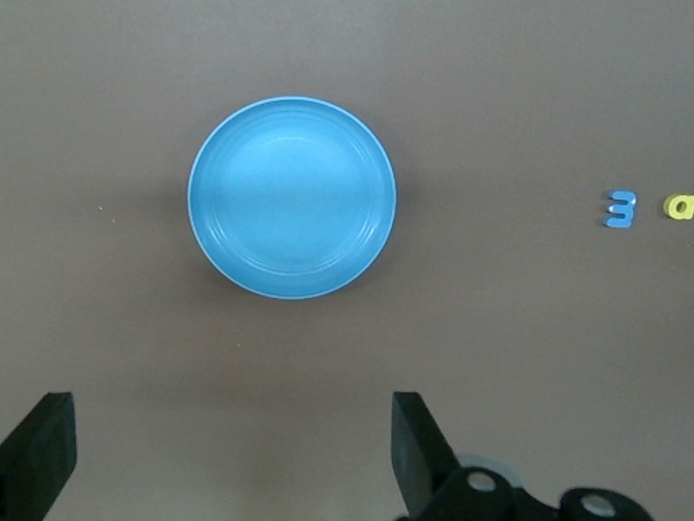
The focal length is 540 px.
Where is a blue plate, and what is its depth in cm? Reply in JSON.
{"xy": [290, 184], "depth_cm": 52.6}
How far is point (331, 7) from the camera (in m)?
0.495
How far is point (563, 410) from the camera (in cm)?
57.5
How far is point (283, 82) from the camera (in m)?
0.511
